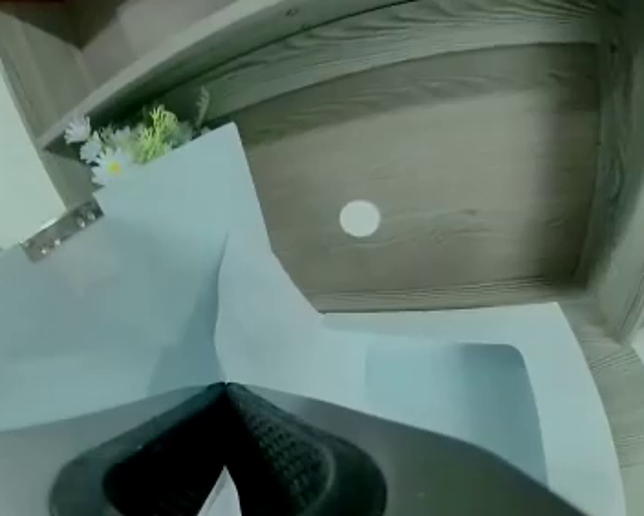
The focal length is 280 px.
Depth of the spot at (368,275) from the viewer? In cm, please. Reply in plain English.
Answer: The range from the camera to the spot at (368,275) is 40.0 cm.
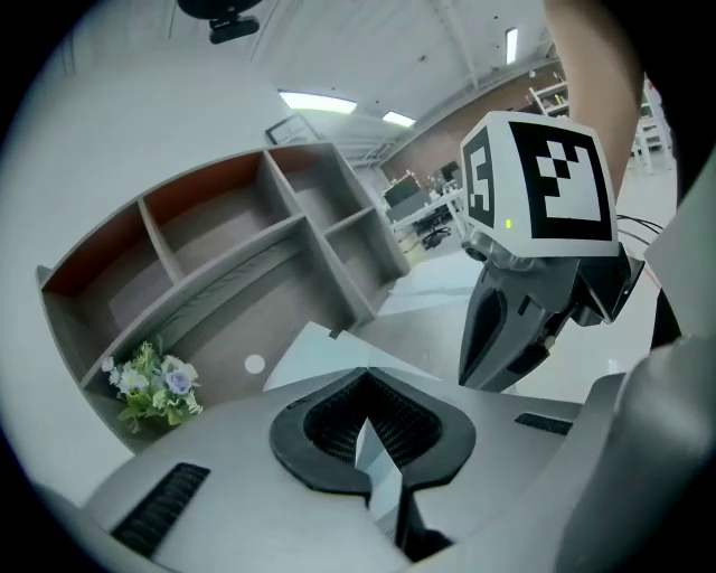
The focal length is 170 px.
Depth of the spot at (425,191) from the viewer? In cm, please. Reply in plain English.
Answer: The range from the camera to the spot at (425,191) is 224.3 cm.
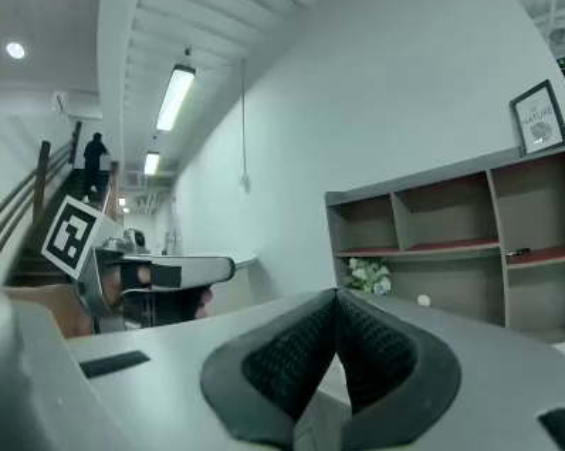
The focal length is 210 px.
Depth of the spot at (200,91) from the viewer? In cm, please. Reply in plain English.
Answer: The range from the camera to the spot at (200,91) is 229.0 cm.
